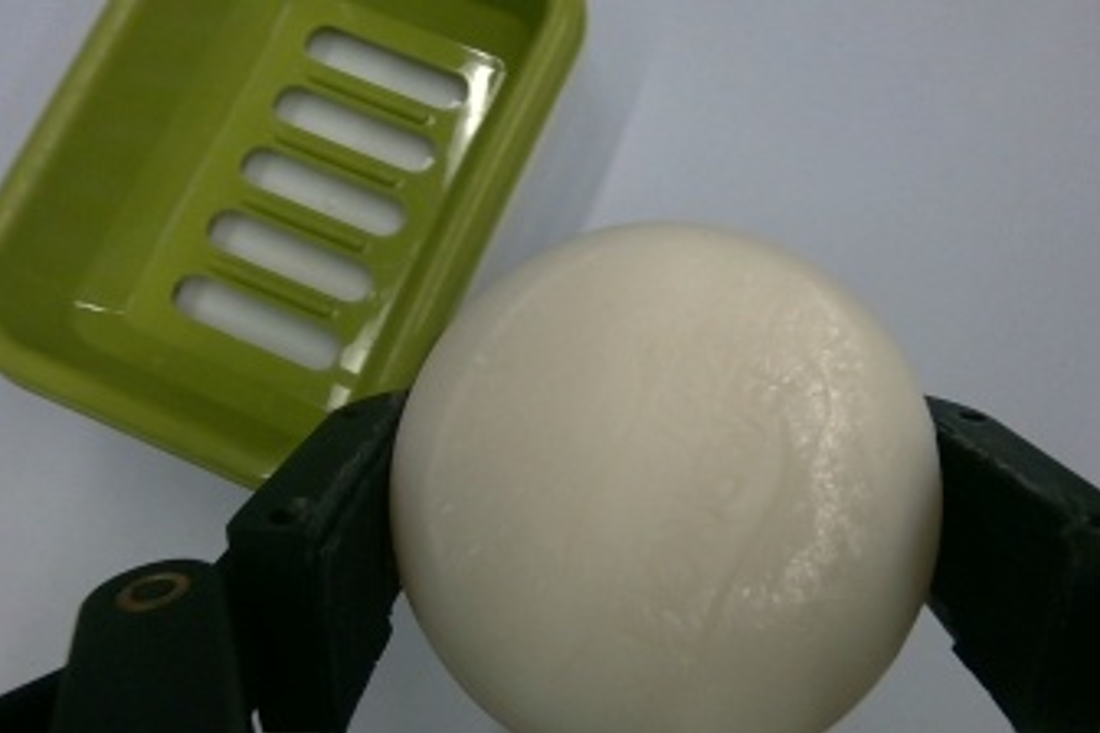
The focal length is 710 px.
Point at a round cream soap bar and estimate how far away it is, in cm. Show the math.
Position in the image: (669, 476)
Opposite edges: (394, 502), (937, 502)
Size in pixels = 937 - 394 = 543 px
Actual size: about 6.1 cm
Distance = focal length * actual size / size in pixels = 710 * 6.1 / 543 = 8.0 cm
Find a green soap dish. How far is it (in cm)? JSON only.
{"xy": [240, 220], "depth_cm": 17.1}
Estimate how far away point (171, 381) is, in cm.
15.6
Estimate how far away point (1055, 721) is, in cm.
7.1
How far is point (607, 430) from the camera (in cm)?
7.6
